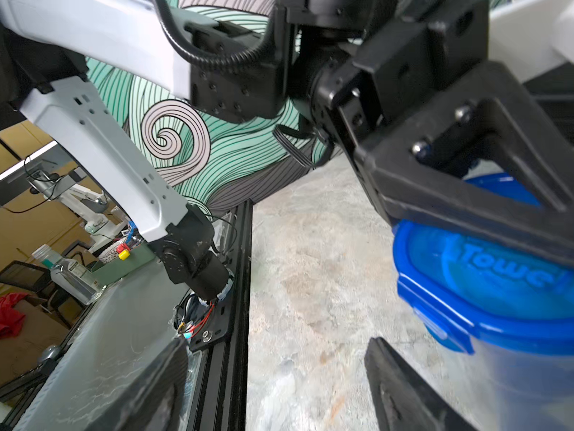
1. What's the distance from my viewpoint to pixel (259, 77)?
179 millimetres
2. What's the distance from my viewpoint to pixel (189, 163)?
630 millimetres
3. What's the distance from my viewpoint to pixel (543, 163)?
95 millimetres
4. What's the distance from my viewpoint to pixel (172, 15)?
173 millimetres
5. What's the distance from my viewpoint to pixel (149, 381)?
72 millimetres
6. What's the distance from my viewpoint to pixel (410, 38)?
106 millimetres
